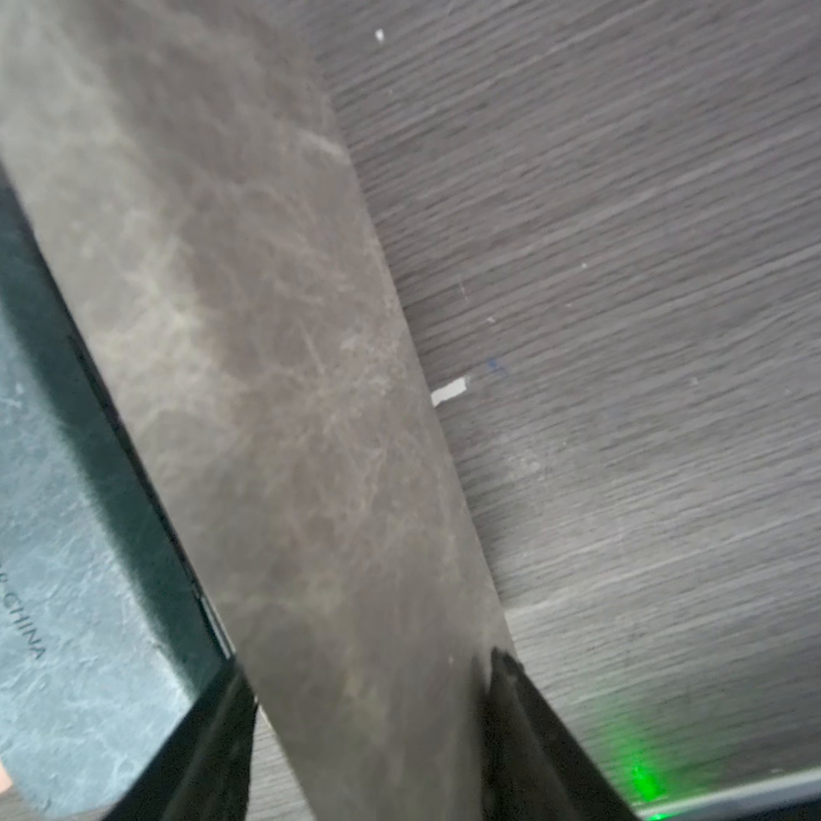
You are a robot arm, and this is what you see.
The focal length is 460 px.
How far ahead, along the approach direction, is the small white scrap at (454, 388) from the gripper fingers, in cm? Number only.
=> 5.7
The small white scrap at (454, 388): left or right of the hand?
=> right
